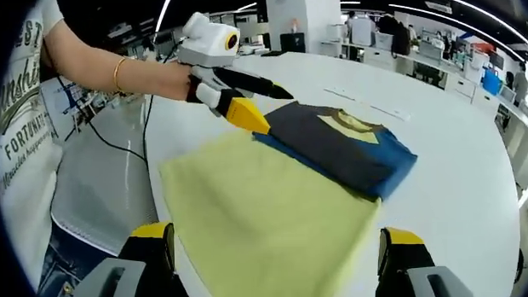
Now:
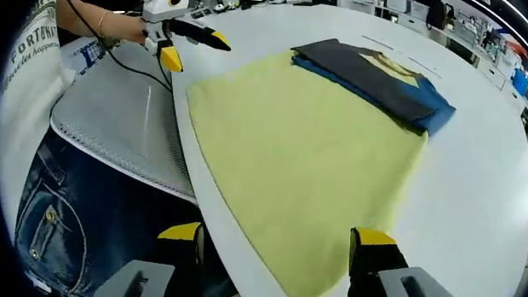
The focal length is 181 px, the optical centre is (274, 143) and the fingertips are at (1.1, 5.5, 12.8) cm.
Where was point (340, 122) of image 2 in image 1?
[293, 203]
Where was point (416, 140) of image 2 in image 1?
[368, 208]
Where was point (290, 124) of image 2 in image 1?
[249, 209]
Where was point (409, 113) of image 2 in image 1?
[363, 181]
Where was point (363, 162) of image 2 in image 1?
[313, 242]
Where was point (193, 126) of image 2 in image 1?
[168, 210]
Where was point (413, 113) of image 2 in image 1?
[367, 180]
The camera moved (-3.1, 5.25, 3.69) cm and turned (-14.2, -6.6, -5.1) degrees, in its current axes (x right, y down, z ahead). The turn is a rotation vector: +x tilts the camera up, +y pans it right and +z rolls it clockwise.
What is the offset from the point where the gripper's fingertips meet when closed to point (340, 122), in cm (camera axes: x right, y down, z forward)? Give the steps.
In image 1: (293, 203)
Lens distortion: too large to triangulate
Depth: about 21.4 cm
Right of the camera: about 8.2 cm
Down from the camera: about -2.6 cm
From the fingertips = (right, down, depth) - fingertips = (8.2, -2.6, 21.4) - (1.1, 5.5, 12.8) = (7.1, -8.1, 8.6) cm
Between the fingers? no
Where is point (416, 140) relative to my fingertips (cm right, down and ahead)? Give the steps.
In image 1: (368, 208)
Lens distortion: too large to triangulate
Depth: about 18.0 cm
Right of the camera: about 18.2 cm
Down from the camera: about -0.4 cm
From the fingertips = (right, down, depth) - fingertips = (18.2, -0.4, 18.0) - (1.1, 5.5, 12.8) = (17.1, -5.9, 5.2) cm
Between the fingers? no
